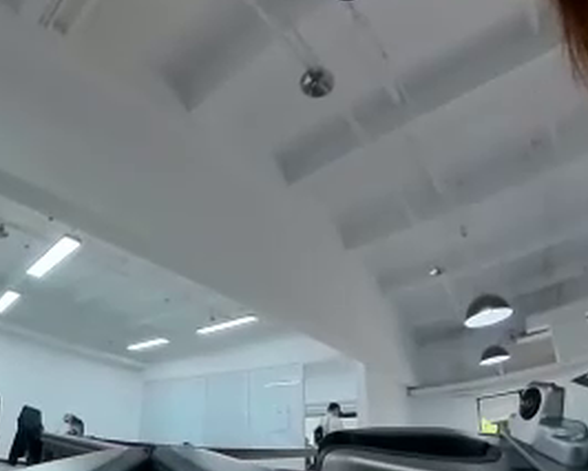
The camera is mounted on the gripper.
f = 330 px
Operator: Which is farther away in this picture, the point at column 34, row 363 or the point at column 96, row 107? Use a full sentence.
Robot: Comparing the point at column 34, row 363 with the point at column 96, row 107, the object at greater depth is the point at column 34, row 363.
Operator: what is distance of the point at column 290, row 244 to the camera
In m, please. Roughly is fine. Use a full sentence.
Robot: From the look of it, the point at column 290, row 244 is 3.8m from the camera.
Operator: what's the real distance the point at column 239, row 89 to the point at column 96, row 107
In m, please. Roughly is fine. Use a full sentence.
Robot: The 3D distance between the point at column 239, row 89 and the point at column 96, row 107 comes to 1.5m.
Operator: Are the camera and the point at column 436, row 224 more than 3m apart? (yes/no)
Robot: Yes.
